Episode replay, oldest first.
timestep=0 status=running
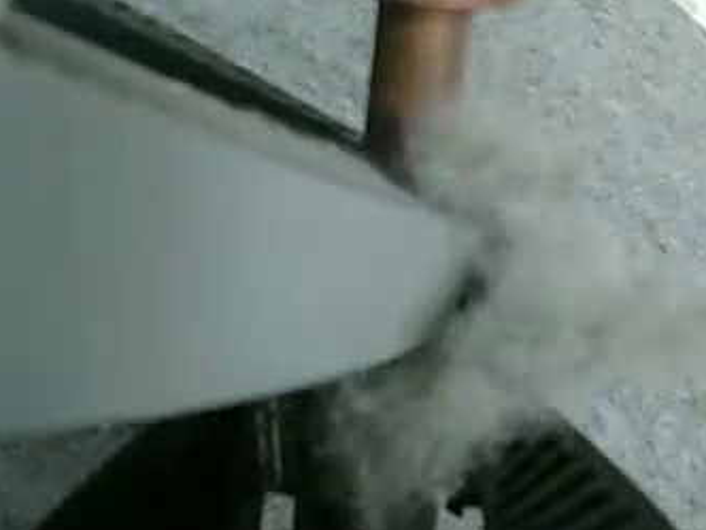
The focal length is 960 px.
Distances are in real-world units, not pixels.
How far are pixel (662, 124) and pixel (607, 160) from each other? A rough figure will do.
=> Roughly 5 cm.
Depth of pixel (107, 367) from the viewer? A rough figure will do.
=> Approximately 6 cm.
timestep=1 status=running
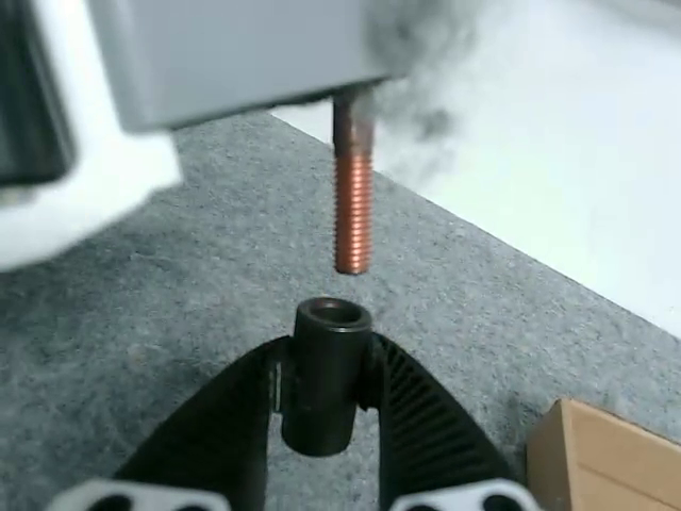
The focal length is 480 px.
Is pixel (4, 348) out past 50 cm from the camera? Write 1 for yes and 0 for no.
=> 0
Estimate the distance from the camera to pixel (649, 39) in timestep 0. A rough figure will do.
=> 41 cm from the camera.
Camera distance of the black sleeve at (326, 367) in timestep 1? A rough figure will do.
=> The black sleeve at (326, 367) in timestep 1 sits about 11 cm away.
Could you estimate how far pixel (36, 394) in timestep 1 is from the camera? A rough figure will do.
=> Around 20 cm.
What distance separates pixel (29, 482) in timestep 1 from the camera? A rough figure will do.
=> I'd say 17 cm.
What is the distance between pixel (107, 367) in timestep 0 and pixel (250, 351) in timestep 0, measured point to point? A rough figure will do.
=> They're about 1 cm apart.
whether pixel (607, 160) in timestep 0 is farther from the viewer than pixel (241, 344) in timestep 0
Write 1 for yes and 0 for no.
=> 1
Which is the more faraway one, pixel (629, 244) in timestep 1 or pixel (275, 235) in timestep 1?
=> It would be pixel (629, 244) in timestep 1.
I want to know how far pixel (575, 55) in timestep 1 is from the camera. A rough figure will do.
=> Around 37 cm.
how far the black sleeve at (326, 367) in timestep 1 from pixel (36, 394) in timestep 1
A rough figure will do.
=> ~15 cm
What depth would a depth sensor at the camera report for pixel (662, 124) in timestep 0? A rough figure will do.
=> Maybe 37 cm.
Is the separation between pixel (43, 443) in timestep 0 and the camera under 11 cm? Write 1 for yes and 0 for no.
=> 0
